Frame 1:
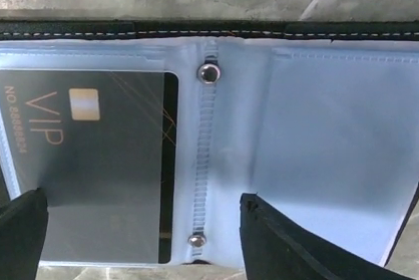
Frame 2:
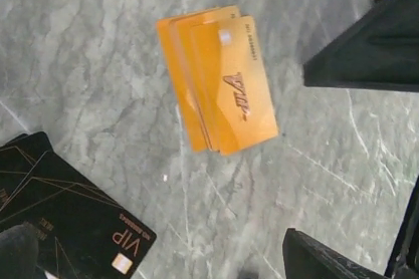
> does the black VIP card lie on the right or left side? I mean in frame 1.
left
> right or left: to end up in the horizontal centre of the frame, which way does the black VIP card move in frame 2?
right
